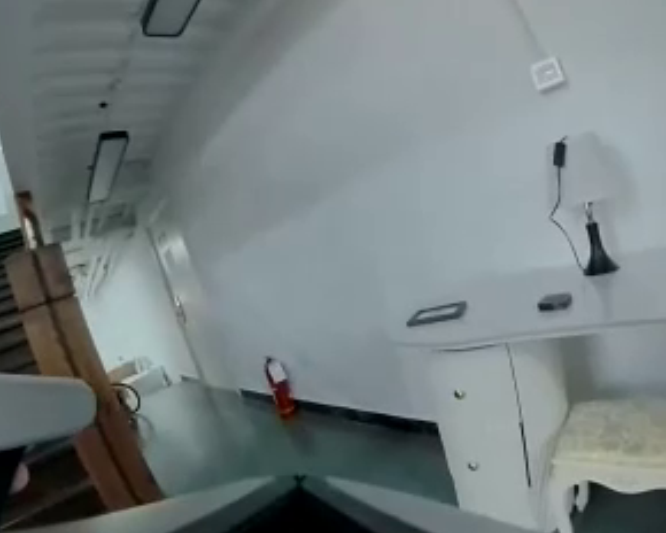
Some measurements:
Find the distance between the spot at pixel (602, 453) and the camera. Give it in feet.
around 2.0 ft

What distance is the drawer near (490, 403) from the camera at (feet)?
around 2.6 ft

How far away from the viewer does the spot at pixel (299, 306) sit (feet)?
around 7.0 ft

depth check: the spot at pixel (437, 479) vs the spot at pixel (279, 423), which is farther
the spot at pixel (279, 423)

camera to the spot at pixel (315, 292) distance pls
Give it in feet.
around 6.5 ft

Which of the spot at pixel (182, 136) and the spot at pixel (318, 336) is at the greater distance from the camera?
the spot at pixel (182, 136)

